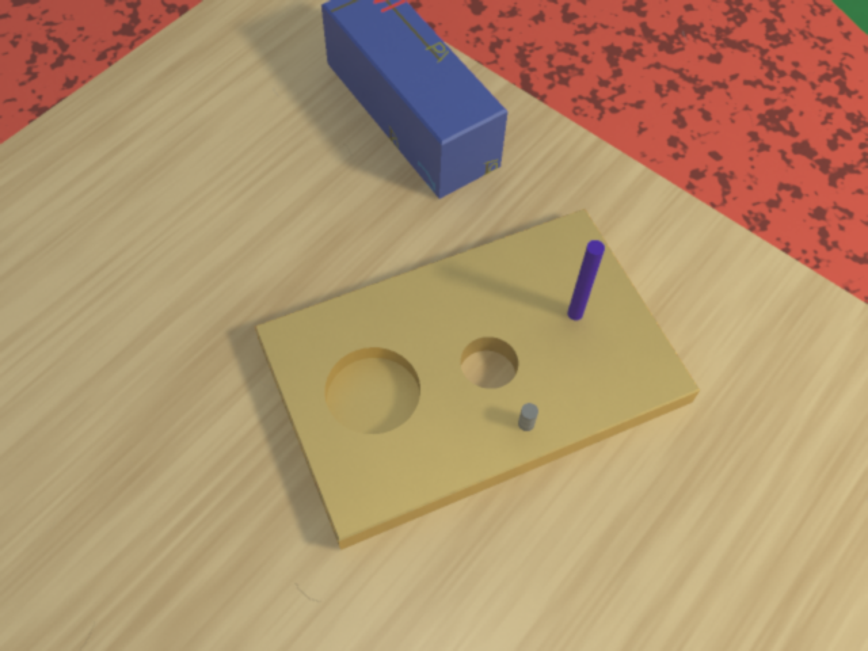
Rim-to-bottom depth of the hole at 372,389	0.7 centimetres
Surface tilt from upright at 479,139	0°
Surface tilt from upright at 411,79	90°
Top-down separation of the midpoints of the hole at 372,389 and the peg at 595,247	6.5 centimetres
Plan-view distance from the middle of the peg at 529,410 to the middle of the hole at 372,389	4.5 centimetres
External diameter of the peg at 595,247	0.5 centimetres
